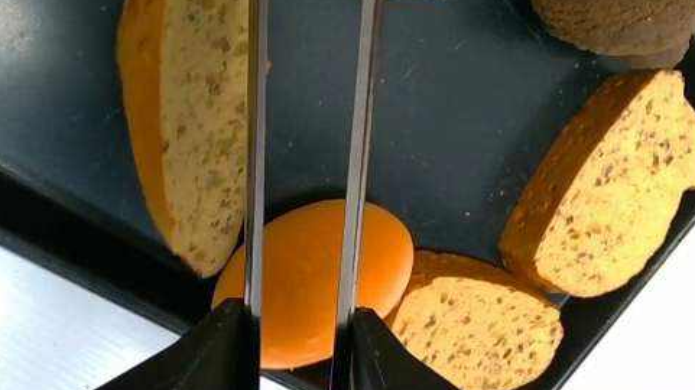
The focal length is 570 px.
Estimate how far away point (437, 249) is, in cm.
27.5
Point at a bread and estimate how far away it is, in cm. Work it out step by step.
Pixel: (182, 32)
Endpoints: (125, 105), (246, 107)
Size in pixels = sqrt((246 - 125)^2 + (107 - 105)^2) = 121 px
Real size ≈ 3.8 cm
Distance from the camera = focal length * real size / size in pixels = 570 * 3.8 / 121 = 17.9 cm
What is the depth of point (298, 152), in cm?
23.0
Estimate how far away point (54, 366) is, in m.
0.23
